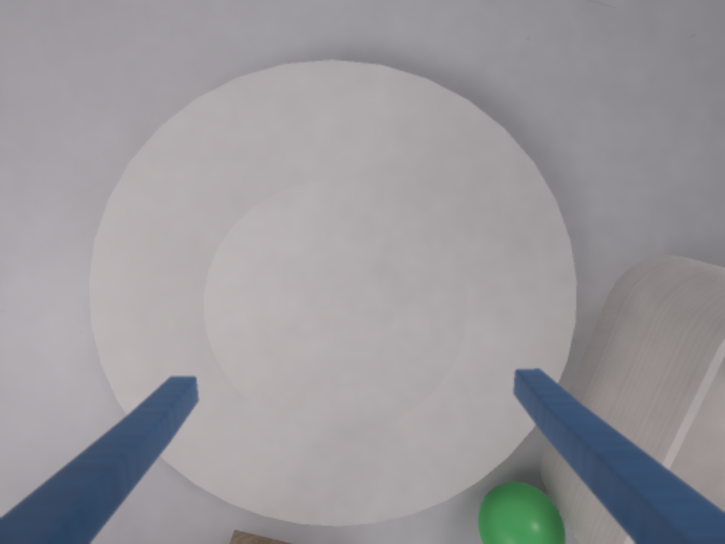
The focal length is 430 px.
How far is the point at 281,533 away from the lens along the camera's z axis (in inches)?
9.71

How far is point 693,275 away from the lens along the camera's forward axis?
18.2cm

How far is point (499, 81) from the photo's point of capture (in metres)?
0.194

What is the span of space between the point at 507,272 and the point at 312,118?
11.4 centimetres

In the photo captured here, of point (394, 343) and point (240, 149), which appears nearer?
point (240, 149)

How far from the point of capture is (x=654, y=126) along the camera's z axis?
0.655 ft

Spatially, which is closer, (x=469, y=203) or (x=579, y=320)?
(x=469, y=203)

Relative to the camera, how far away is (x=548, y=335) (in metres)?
0.207

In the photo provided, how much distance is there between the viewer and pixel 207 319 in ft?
0.698

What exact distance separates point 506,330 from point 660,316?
0.063 metres

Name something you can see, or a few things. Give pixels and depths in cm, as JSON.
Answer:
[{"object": "plate", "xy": [334, 289], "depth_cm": 21.0}, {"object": "ball", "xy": [518, 516], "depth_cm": 20.8}]

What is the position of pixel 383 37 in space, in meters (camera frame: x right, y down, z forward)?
(0.009, -0.103, 0.189)

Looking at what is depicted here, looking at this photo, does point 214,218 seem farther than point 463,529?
No

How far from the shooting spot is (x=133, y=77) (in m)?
0.191

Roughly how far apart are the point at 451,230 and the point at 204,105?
0.399 ft

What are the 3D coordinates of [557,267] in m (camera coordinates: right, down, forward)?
(0.090, -0.002, 0.199)

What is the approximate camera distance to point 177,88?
19.2 cm

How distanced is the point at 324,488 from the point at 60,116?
0.221 metres
